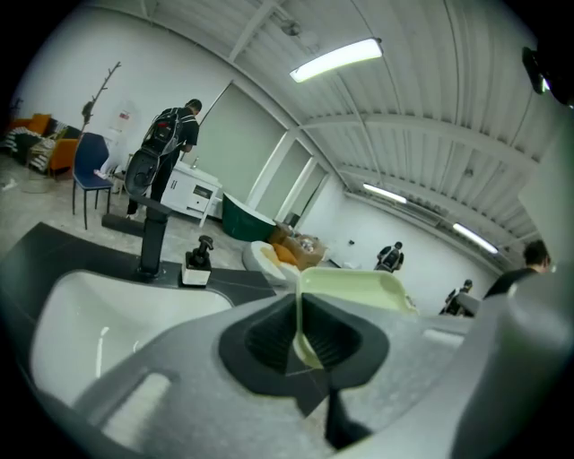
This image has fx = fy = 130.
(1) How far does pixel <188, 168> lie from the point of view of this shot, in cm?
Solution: Looks like 168.6 centimeters.
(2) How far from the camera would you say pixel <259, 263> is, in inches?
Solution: 66.5 inches from the camera.
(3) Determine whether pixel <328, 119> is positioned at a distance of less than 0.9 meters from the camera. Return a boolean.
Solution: False
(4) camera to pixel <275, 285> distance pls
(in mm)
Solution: Roughly 1751 millimeters.
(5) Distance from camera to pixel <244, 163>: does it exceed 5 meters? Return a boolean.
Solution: False
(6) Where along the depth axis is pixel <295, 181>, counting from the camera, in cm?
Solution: Its depth is about 345.8 centimeters.
